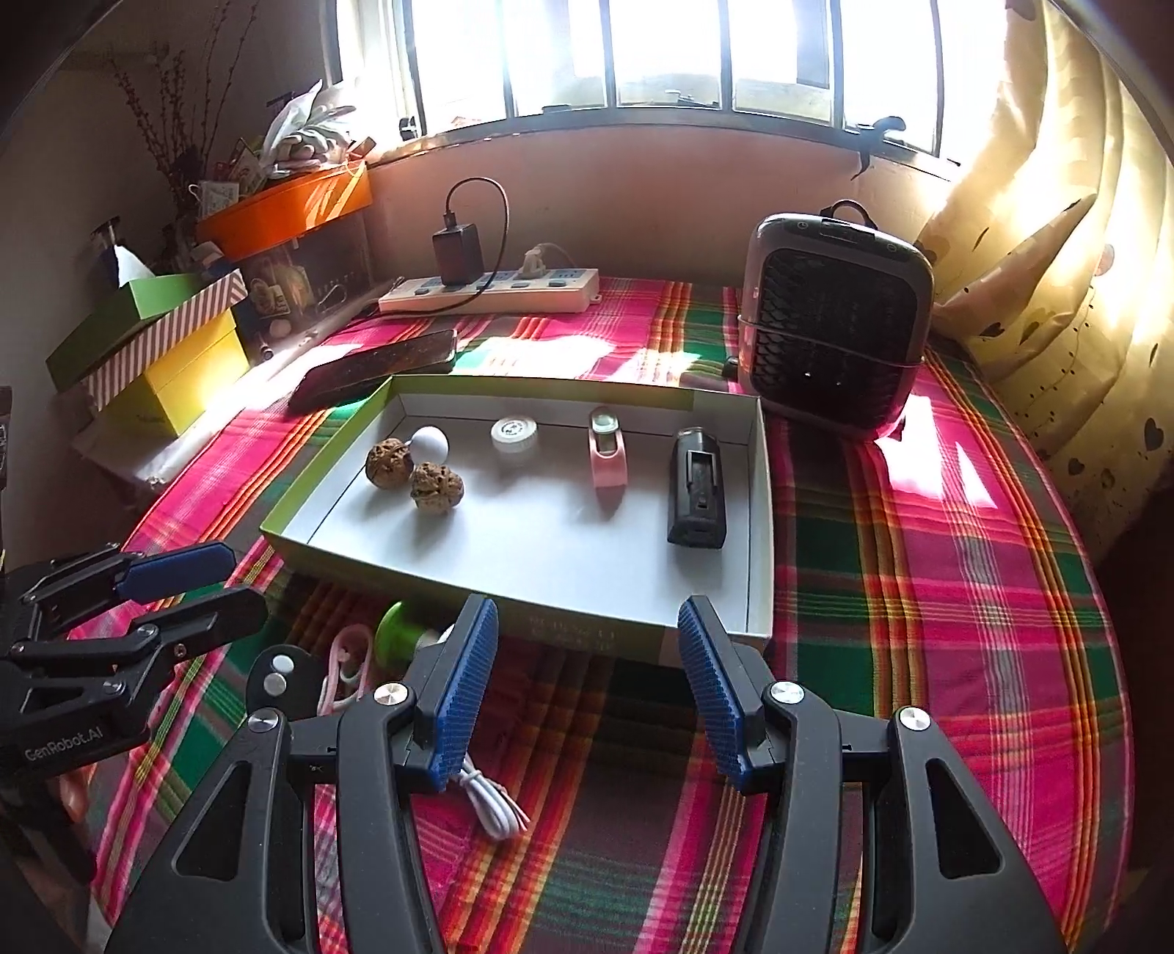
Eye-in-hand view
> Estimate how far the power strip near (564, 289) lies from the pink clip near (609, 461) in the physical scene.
about 26.0 centimeters
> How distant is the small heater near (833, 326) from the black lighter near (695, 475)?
about 12.2 centimeters
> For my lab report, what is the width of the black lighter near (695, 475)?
about 2.6 centimeters
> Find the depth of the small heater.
about 21.4 centimeters
